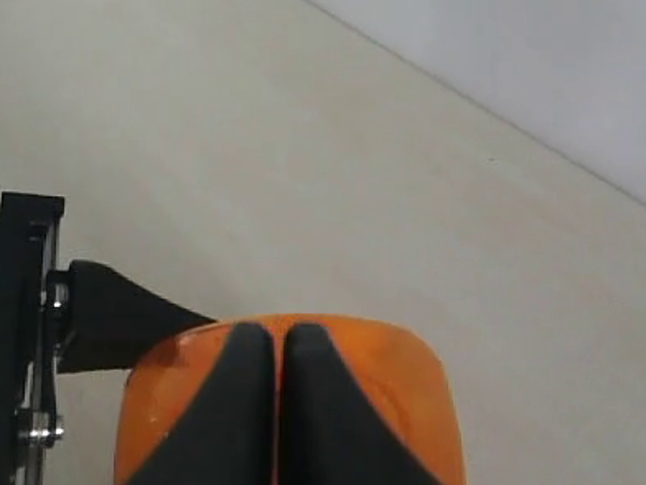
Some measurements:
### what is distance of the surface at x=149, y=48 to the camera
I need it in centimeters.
64.8 cm

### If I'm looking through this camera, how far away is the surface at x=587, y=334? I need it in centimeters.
45.3 cm

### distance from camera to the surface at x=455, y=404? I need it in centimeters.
42.6 cm

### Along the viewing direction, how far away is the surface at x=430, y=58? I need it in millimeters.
614 mm

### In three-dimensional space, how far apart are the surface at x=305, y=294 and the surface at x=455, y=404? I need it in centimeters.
10.5 cm

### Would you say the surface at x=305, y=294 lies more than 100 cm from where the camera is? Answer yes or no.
no

